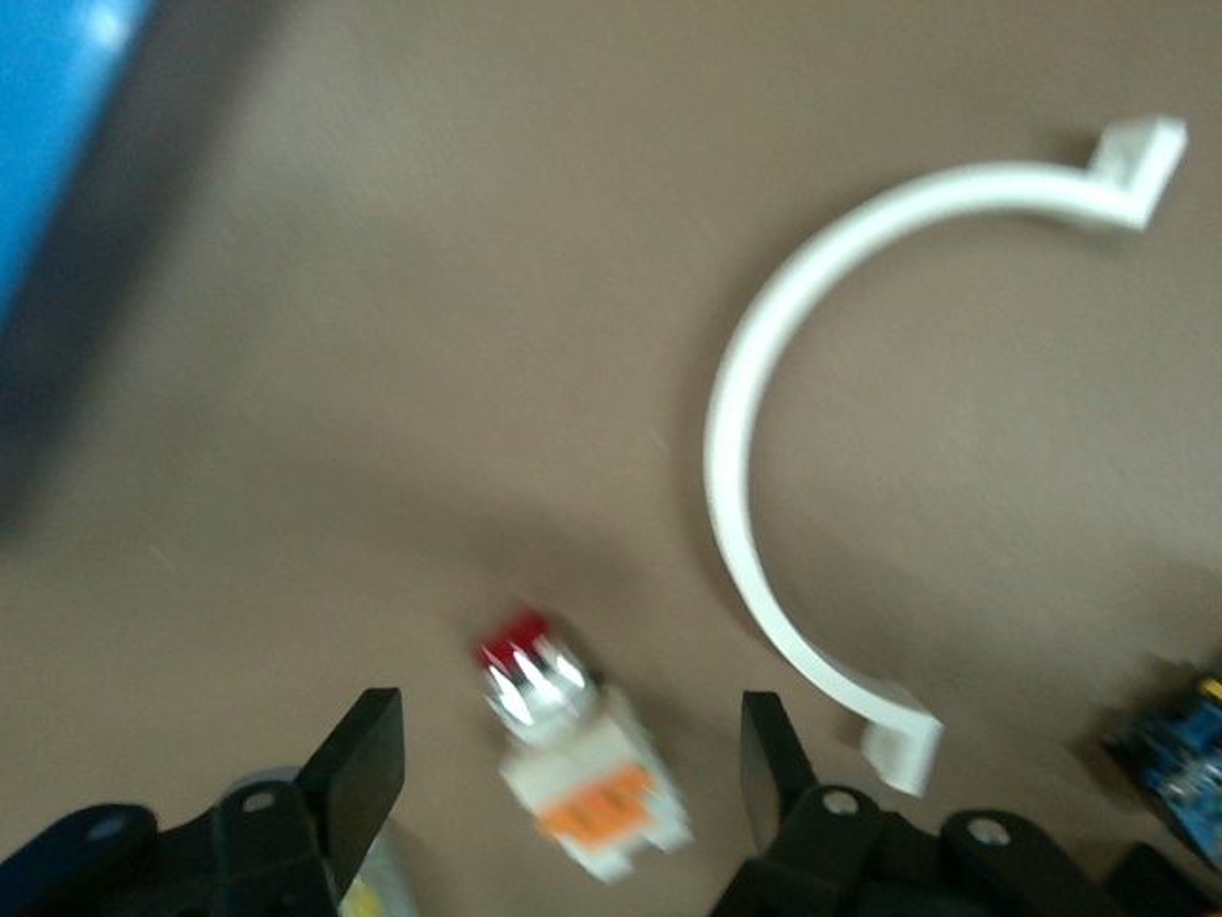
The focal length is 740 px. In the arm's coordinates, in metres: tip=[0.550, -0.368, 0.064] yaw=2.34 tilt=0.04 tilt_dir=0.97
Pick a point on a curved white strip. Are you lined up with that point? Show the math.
Curved white strip: pixel (728, 461)
Going straight down, the gripper lands at: (580, 657)
Offset right in the picture: about 0.042 m
Offset up in the picture: about 0.058 m
Picture right, in the arm's axes = (cos(yaw), sin(yaw)) = (cos(2.34), sin(2.34)) = (-0.696, 0.718)
Picture up, in the arm's axes = (-sin(yaw), cos(yaw)) = (-0.718, -0.696)
Move = offset right * picture right + offset up * picture up = 0.042 * (-0.696, 0.718) + 0.058 * (-0.718, -0.696) = (-0.071, -0.010) m
Goal = tip + move = (0.550, -0.368) + (-0.071, -0.010) = (0.479, -0.378) m
Length of the move = sqrt((-0.071)^2 + (-0.010)^2) = 0.072 m
Lined up (within 0.02 m)? 0.072 >= 0.02, so no
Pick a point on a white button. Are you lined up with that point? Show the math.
White button: pixel (573, 763)
Going straight down, the gripper lands at: (580, 657)
Offset right in the picture: about -0.002 m
Offset up in the picture: about -0.025 m
Picture right, in the arm's axes = (cos(yaw), sin(yaw)) = (cos(2.34), sin(2.34)) = (-0.696, 0.718)
Picture up, in the arm's axes = (-sin(yaw), cos(yaw)) = (-0.718, -0.696)
Move = offset right * picture right + offset up * picture up = -0.002 * (-0.696, 0.718) + (-0.025) * (-0.718, -0.696) = (0.019, 0.016) m
Goal = tip + move = (0.550, -0.368) + (0.019, 0.016) = (0.569, -0.352) m
Length of the move = sqrt(0.019^2 + 0.016^2) = 0.025 m
Lined up (within 0.02 m)? 0.025 >= 0.02, so no
